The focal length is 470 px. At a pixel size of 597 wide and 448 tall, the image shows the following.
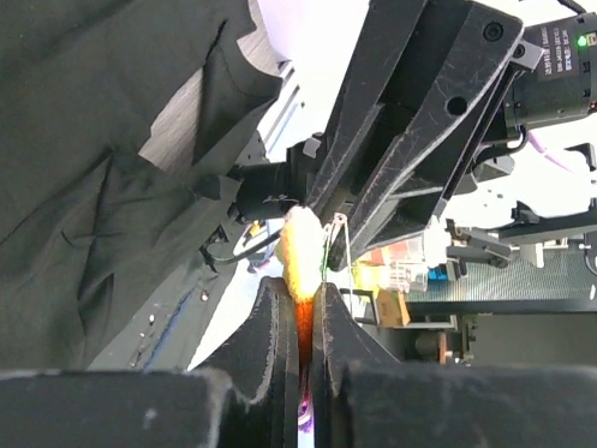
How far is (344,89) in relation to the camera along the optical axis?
196 mm

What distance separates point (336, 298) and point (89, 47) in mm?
314

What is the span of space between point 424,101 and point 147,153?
0.286 meters

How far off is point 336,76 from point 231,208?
13.97 inches

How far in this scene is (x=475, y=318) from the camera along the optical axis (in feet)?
16.991

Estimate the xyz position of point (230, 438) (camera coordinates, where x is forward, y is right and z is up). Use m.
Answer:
(0.044, -0.006, -0.020)

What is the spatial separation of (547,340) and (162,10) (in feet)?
17.671

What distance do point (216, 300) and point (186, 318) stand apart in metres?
0.053

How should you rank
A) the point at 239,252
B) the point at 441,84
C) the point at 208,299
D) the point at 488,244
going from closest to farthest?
the point at 441,84 → the point at 208,299 → the point at 239,252 → the point at 488,244

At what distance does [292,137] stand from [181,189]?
0.392 metres

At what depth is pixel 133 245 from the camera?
1.130 feet

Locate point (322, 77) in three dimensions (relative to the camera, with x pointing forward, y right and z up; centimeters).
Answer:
(75.5, 3.9, 23.4)

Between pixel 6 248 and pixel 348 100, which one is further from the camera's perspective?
pixel 6 248

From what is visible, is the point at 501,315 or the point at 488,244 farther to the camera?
the point at 501,315

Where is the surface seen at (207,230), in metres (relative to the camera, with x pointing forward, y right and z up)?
(0.430, -0.082, -0.005)

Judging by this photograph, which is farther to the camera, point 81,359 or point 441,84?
point 81,359

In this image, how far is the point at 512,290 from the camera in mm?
4600

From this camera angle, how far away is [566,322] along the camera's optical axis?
189.59 inches

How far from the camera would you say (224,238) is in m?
0.487

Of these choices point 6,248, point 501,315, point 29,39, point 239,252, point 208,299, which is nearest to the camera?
point 6,248

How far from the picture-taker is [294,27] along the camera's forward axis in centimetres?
70.1

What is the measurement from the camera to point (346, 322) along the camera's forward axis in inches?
4.04

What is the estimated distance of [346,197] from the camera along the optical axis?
18.8 centimetres
